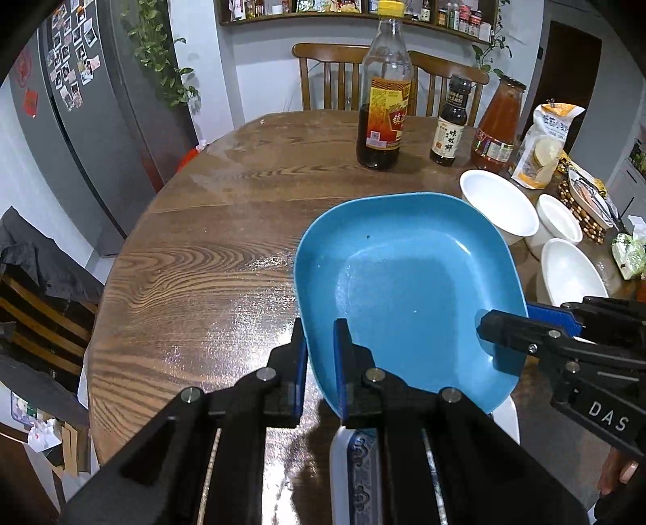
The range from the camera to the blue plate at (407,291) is 0.14m.
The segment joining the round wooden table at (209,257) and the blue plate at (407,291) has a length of 0.21m.
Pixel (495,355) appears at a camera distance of 0.11m.
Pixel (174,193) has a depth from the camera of 0.32m.
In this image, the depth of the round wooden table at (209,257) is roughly 0.25m.
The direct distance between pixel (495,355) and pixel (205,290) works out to 0.25m.
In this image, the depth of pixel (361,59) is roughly 0.81m.
